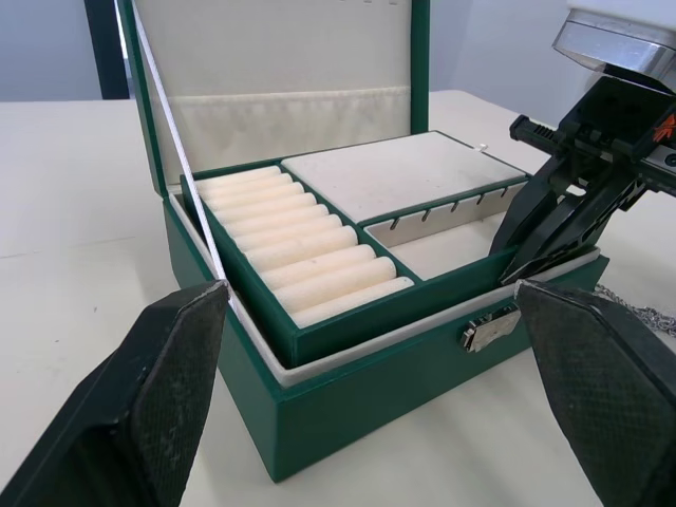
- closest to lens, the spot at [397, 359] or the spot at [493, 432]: the spot at [397, 359]
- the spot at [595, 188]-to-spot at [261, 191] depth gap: 5.5 cm
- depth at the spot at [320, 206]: 24.1 cm
